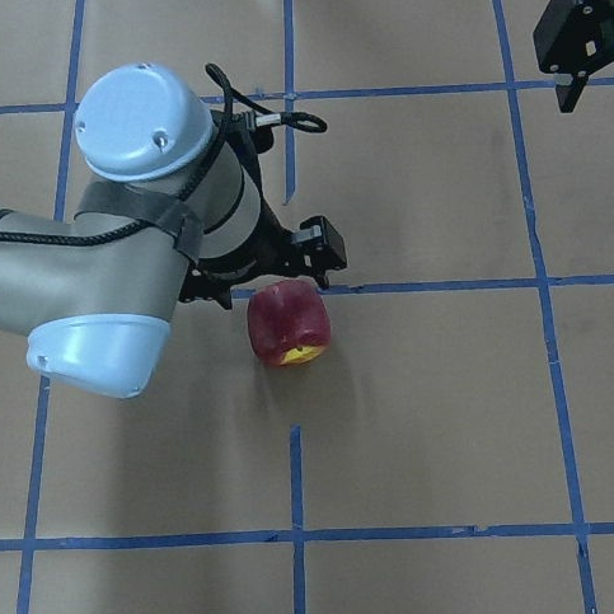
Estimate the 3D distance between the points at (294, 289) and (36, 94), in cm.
41.1
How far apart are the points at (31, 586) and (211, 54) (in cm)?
59.9
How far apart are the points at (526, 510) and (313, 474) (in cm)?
19.0
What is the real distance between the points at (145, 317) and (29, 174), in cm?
49.9
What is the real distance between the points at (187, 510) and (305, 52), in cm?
52.4
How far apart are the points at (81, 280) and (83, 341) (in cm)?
3.6
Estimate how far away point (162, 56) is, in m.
1.018
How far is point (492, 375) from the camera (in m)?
0.837
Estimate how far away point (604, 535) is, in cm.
77.3
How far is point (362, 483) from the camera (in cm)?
79.9
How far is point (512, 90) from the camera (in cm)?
96.3
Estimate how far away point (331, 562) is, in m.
0.773
